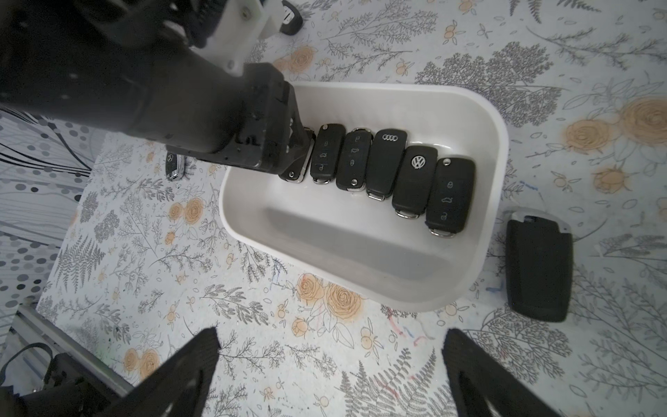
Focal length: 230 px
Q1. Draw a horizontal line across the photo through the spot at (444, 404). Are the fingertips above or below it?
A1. Above.

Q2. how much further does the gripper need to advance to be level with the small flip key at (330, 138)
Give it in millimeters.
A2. Around 213 mm.

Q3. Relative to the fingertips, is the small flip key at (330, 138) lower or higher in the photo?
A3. Higher.

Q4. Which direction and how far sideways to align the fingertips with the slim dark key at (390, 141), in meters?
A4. 0.059 m to the right.

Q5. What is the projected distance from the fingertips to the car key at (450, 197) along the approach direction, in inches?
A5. Around 5.0 in.

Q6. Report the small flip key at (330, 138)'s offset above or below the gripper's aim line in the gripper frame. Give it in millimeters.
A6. 35 mm up.

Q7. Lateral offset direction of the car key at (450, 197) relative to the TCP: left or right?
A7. Right.

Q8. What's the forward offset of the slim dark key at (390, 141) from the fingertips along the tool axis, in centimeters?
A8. Around 17.9 cm.

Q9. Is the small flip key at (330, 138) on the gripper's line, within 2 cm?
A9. No.

